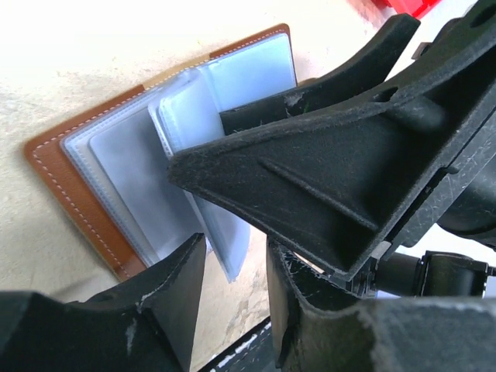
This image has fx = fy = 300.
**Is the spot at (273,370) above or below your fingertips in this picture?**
Below

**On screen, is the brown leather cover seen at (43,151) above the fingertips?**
Yes

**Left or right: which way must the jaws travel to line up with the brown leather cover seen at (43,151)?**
Left

